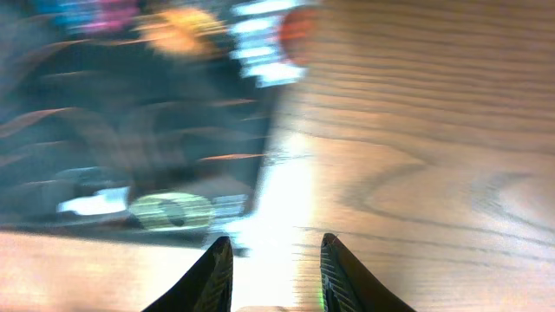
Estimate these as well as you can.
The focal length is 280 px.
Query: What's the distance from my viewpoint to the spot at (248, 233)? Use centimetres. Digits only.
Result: 21.7
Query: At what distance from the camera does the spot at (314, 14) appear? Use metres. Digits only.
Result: 0.145
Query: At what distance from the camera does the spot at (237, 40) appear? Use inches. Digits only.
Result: 5.9
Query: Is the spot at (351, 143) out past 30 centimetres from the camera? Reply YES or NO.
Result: NO
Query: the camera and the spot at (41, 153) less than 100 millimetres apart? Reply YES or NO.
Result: NO
